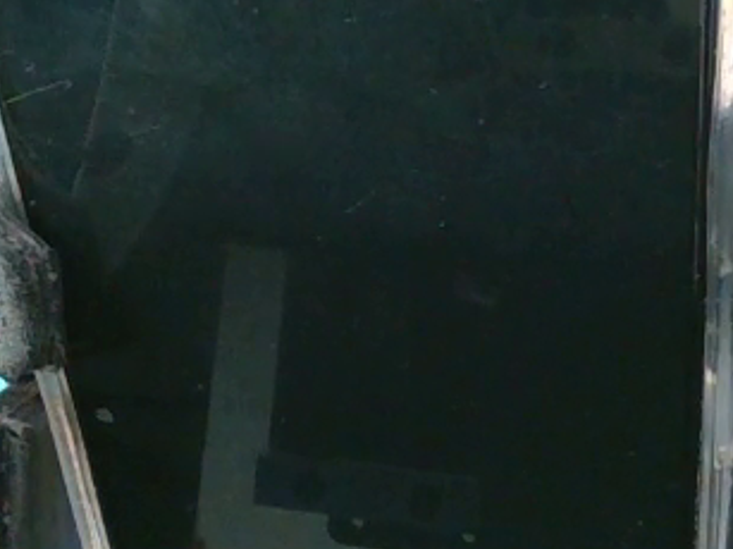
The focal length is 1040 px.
distance from camera to pixel (220, 8): 10 cm
pixel (605, 144) to pixel (46, 77) straight line: 5 cm
pixel (154, 344) camera range: 11 cm
est. distance pixel (187, 375) to pixel (220, 8): 4 cm
pixel (605, 144) camera range: 10 cm
